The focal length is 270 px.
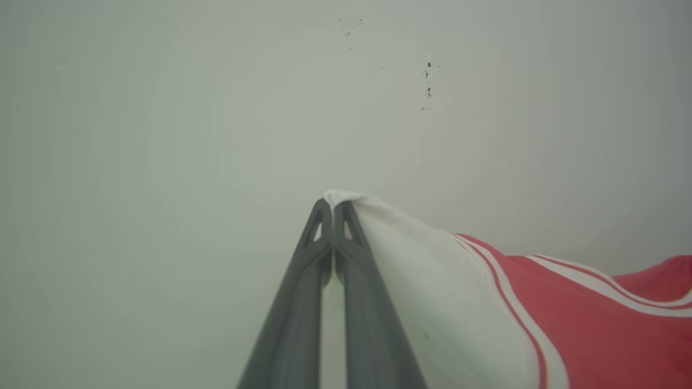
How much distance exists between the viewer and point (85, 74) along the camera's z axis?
307mm

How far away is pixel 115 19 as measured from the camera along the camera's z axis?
322mm

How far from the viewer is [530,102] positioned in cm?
40.1

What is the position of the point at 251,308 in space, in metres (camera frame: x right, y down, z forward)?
(-0.109, 0.144, 0.306)

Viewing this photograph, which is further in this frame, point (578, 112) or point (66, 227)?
point (578, 112)

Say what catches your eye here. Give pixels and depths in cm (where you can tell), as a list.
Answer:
- garment (567, 324)
- plain pale wall (162, 134): 28.1 cm

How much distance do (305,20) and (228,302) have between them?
38.0 centimetres

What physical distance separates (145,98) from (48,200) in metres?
0.16

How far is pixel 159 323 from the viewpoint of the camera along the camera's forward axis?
1.008 feet

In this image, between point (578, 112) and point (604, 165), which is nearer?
point (604, 165)

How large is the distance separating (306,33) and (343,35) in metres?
0.06

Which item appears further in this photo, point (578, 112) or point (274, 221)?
point (578, 112)

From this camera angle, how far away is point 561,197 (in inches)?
11.69

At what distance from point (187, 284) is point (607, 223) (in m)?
0.50

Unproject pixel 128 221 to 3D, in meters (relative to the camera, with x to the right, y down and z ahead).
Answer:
(-0.243, 0.041, 0.291)

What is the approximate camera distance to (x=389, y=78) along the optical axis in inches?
15.35

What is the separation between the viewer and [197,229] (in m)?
0.29

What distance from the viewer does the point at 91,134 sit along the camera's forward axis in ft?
0.91
